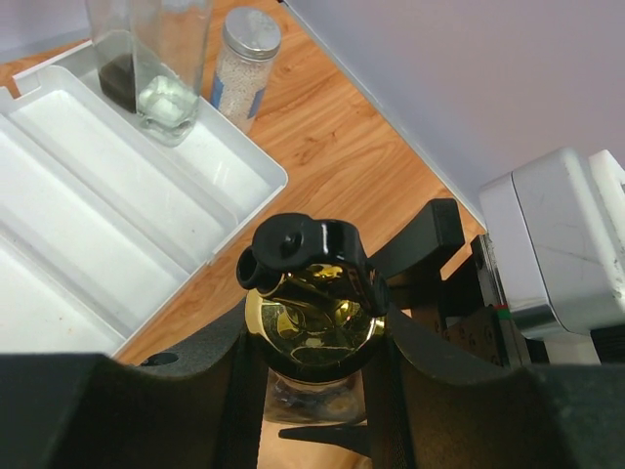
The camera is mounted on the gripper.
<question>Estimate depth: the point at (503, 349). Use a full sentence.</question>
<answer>The camera sees the point at (503, 349) at a depth of 0.127 m.</answer>
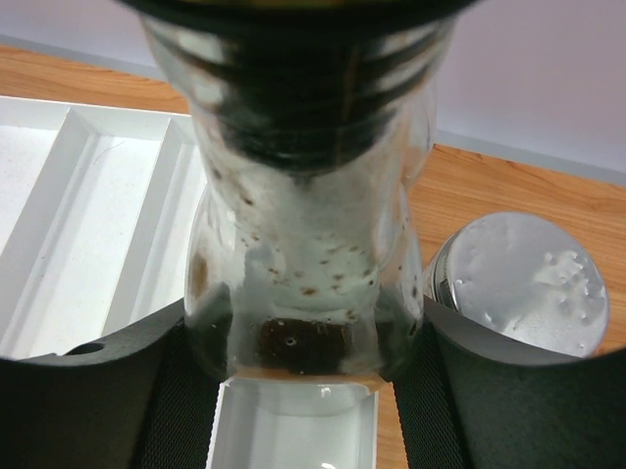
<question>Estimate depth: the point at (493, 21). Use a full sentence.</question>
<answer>The camera sees the point at (493, 21) at a depth of 0.264 m.</answer>
